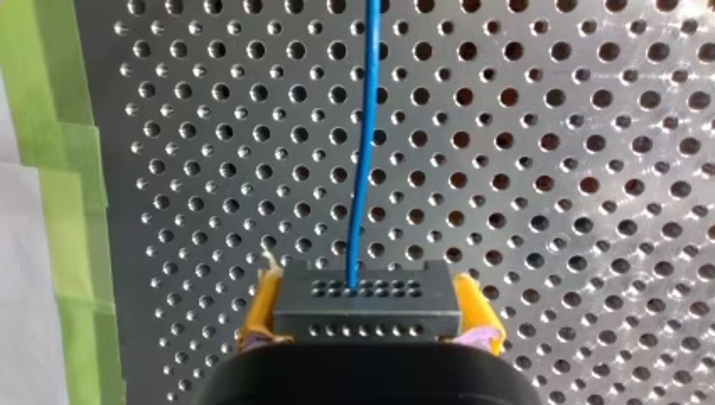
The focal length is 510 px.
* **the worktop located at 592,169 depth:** 23.9 cm.
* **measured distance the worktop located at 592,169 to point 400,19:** 11.3 cm.
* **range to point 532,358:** 27.6 cm.
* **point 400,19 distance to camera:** 23.2 cm.
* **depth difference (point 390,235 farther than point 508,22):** 4.3 cm.
